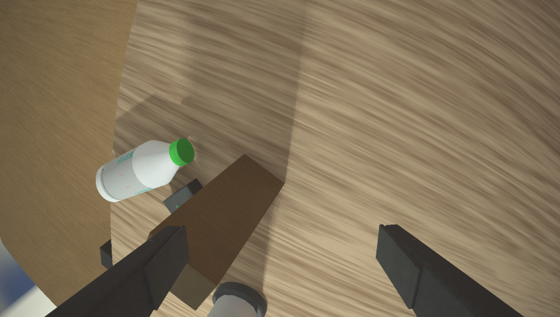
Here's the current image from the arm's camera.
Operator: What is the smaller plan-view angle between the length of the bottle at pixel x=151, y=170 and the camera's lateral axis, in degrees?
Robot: 23°
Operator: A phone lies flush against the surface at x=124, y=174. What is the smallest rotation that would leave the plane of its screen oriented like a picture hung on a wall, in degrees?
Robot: 80°
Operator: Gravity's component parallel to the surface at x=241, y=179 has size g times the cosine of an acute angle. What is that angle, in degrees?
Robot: 0°
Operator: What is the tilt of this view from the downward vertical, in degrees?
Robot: 25°
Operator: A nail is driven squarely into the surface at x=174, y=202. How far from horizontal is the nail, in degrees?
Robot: 90°
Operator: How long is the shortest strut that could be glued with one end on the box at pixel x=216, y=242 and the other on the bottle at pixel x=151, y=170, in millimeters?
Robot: 44 mm
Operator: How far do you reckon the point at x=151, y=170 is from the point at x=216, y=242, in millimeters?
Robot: 156 mm
